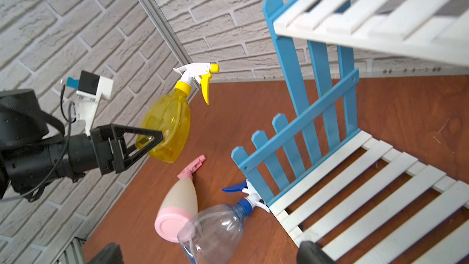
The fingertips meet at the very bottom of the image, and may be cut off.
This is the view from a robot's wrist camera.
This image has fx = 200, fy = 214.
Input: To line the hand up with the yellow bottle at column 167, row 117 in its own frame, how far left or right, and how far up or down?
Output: It's 8.6 cm to the left and 3.9 cm down in the gripper's frame.
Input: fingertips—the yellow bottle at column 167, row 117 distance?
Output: That's about 30.5 cm.
